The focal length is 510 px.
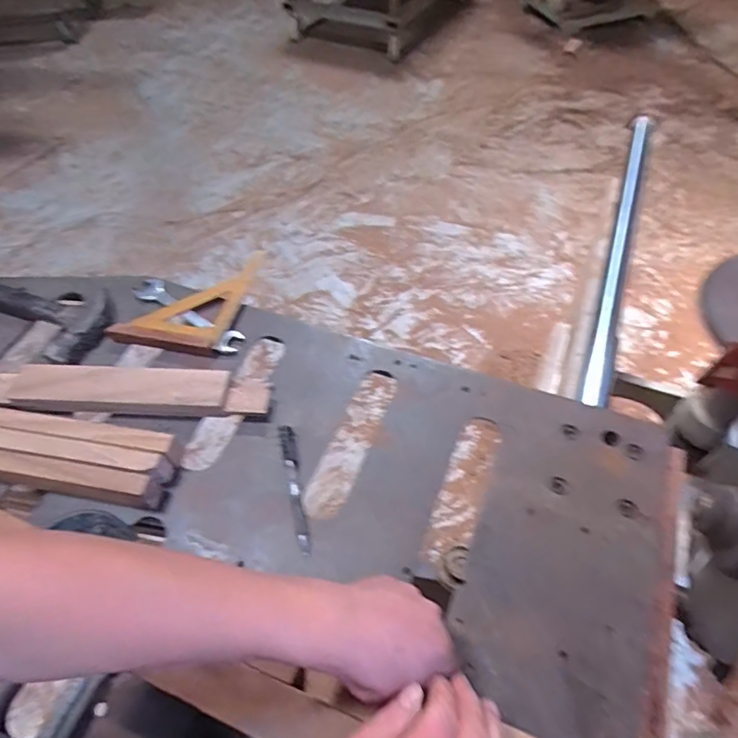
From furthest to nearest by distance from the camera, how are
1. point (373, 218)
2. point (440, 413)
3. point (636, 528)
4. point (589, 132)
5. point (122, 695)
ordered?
point (589, 132), point (373, 218), point (440, 413), point (636, 528), point (122, 695)

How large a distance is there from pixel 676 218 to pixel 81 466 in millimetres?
2227

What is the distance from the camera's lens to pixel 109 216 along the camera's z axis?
1.988 meters

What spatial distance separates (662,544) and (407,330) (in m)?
1.254

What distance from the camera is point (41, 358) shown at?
0.593 meters

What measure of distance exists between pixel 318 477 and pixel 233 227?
1.684m

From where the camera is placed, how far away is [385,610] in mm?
346

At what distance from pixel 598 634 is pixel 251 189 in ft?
6.519

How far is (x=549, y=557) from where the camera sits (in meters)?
0.474

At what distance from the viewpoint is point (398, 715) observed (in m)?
0.321

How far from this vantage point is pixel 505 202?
2.026 metres

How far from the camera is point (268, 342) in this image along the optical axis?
639mm

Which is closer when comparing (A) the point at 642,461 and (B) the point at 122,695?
(B) the point at 122,695

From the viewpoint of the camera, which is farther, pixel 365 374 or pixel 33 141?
pixel 33 141

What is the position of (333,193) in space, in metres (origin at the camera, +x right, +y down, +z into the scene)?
(-0.145, -0.711, 2.069)

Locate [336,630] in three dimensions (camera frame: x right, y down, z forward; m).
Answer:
(-0.020, 0.163, 0.318)

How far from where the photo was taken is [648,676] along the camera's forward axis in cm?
41.3

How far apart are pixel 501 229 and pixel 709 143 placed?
3.460ft

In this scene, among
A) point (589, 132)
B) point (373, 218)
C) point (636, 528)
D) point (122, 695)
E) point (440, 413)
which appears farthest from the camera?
point (589, 132)

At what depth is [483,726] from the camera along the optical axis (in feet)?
1.096

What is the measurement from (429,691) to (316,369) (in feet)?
1.200

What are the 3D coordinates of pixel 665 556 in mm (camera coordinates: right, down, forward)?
(273, 172, 469)

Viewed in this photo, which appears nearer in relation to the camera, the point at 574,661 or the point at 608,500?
the point at 574,661
